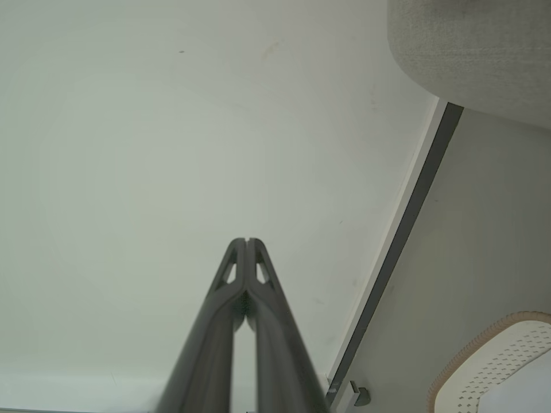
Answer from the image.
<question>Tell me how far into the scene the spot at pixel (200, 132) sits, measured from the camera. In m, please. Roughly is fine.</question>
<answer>0.59 meters.</answer>
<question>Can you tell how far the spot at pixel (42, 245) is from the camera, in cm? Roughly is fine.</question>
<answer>64 centimeters.</answer>
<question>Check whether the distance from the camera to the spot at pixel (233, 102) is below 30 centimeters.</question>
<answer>No.</answer>
